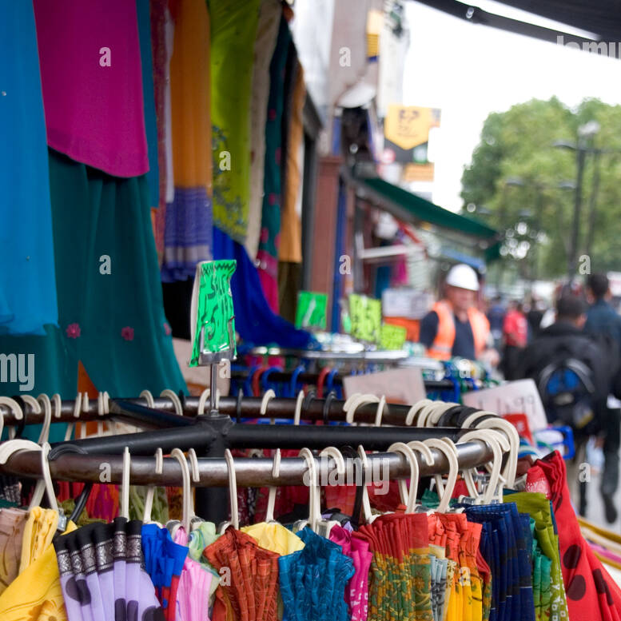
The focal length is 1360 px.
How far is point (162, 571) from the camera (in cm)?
133.8
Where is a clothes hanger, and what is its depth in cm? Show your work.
Pixel: (342, 474)
Opposite edges: (325, 536), (333, 447)
Apparent size = √((333 - 325)² + (536 - 447)²) = 89 px
Actual size ≈ 9.6 cm
Distance from the camera = focal length × actual size / apparent size = 1360 × 9.6 / 89 = 146.7 cm
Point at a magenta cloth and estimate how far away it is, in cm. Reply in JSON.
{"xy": [356, 581], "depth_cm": 140.9}
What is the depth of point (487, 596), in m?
1.465
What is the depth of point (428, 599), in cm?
140.4
